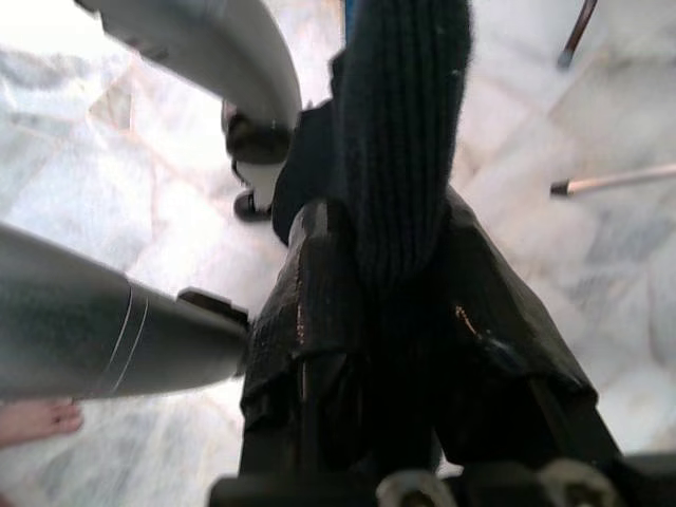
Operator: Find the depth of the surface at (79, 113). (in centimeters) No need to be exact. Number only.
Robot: 86
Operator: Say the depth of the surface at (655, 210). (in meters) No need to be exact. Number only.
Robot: 0.84
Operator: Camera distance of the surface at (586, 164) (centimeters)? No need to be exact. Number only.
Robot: 85
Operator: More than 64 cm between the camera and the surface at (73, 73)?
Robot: yes
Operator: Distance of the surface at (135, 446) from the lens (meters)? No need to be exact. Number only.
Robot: 0.76
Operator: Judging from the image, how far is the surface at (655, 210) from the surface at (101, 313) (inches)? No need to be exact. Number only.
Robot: 38
